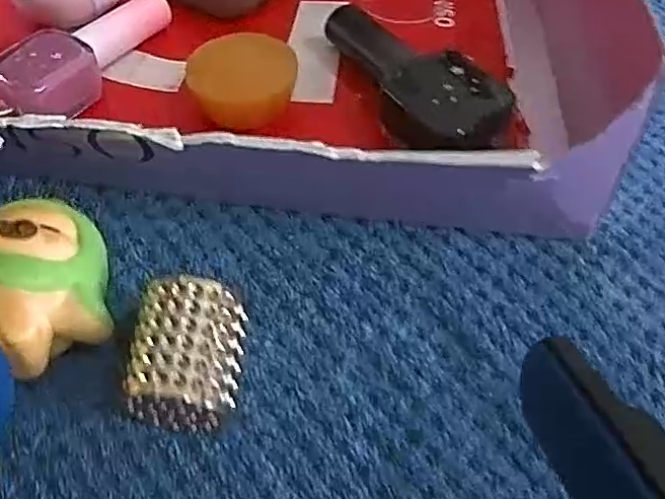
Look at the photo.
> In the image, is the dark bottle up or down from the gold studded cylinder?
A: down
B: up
B
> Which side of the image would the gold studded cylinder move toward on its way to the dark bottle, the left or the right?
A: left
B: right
B
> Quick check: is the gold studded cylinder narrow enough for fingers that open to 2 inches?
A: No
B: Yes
B
